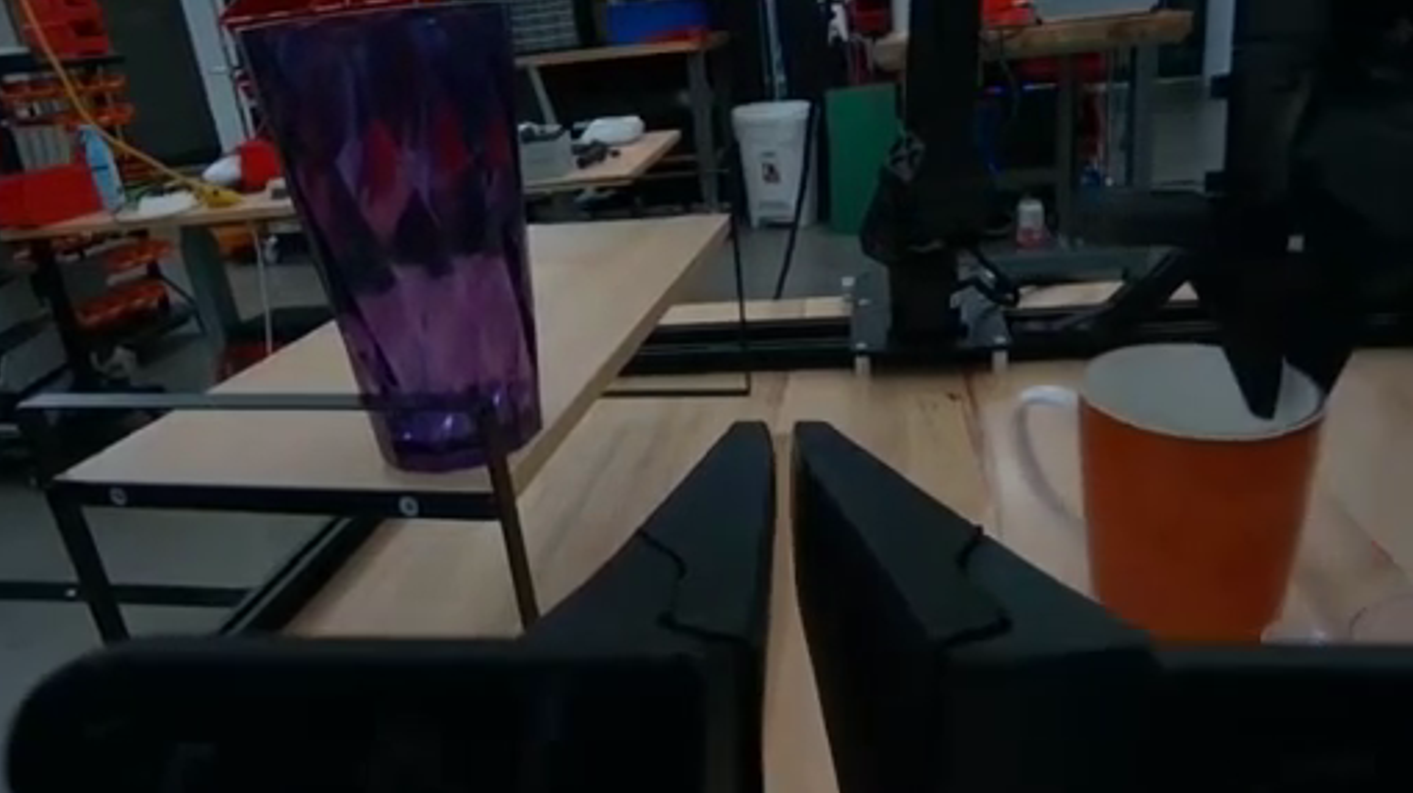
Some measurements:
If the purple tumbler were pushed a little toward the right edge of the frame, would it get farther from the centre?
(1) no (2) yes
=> 1
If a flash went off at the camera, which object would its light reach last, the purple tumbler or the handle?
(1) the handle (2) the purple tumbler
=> 1
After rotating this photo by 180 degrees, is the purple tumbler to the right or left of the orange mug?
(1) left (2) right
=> 2
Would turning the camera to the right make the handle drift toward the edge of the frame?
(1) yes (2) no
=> 2
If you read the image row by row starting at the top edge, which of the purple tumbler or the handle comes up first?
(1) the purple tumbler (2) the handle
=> 1
